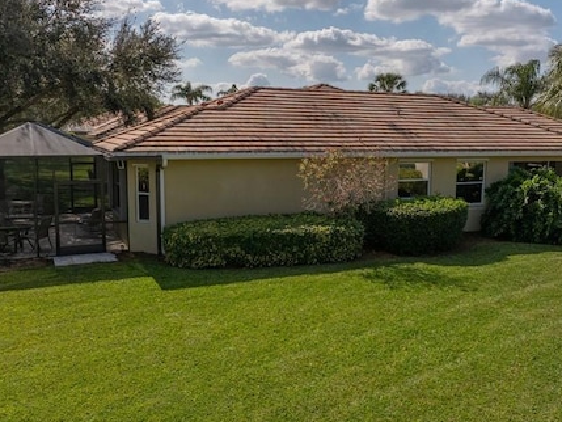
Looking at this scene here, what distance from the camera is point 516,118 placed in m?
21.2

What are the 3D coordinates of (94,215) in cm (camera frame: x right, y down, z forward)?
(-503, 14, 1485)

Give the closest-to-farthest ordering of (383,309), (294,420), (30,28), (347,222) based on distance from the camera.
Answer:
1. (294,420)
2. (383,309)
3. (347,222)
4. (30,28)

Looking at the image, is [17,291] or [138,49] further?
[138,49]

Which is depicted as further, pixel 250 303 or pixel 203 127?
pixel 203 127

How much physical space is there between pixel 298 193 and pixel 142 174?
4.27 m

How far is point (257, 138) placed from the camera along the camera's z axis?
15.0m

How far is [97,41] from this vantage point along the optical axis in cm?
2306

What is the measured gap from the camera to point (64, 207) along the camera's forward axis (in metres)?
19.2

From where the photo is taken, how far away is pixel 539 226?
15354 millimetres

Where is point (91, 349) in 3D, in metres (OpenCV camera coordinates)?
(-2.75, 2.02, 7.87)

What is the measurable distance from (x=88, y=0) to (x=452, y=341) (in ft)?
70.4

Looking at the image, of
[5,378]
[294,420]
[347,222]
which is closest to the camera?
[294,420]

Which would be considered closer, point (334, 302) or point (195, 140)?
point (334, 302)

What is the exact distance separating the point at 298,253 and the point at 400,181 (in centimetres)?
535

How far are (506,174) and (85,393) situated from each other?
1541 cm

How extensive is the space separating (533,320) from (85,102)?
18818 millimetres

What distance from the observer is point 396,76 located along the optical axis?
39667 mm

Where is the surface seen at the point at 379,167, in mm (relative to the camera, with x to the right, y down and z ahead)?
(2721, -1209, 14510)

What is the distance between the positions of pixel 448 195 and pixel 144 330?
11562 mm

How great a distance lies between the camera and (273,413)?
239 inches

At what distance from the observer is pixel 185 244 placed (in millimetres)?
12432

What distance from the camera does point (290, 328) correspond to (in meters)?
8.65
